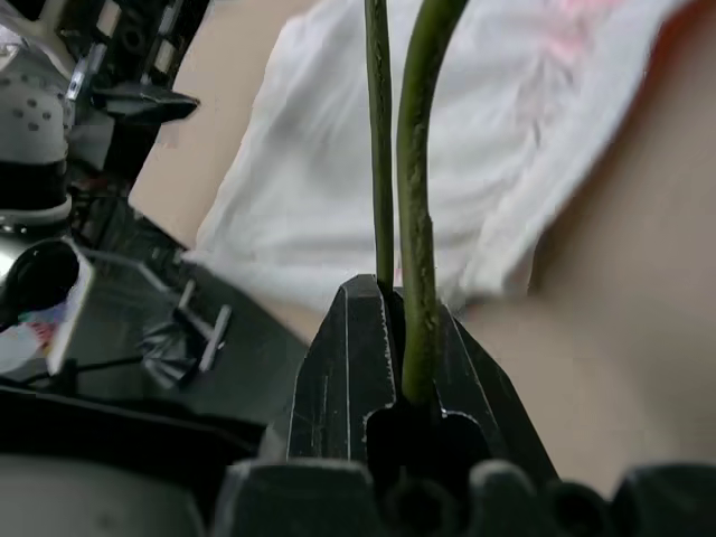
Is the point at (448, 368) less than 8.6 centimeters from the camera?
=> yes
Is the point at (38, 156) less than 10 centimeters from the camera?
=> no
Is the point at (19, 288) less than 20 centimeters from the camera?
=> no
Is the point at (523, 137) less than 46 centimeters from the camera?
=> yes
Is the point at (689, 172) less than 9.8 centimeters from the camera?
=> no
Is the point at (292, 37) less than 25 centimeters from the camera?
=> no
